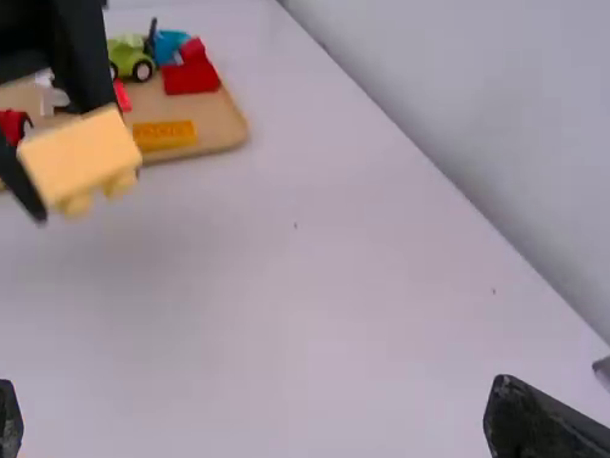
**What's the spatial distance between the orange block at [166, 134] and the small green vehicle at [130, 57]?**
15 cm.

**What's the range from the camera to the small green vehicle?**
57 cm.

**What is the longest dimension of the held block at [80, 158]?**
3 cm.

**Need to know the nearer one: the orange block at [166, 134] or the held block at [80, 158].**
The held block.

